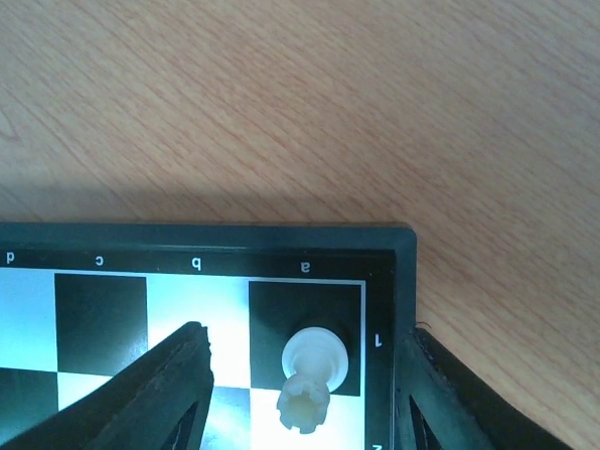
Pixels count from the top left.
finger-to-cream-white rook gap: 0.5 cm
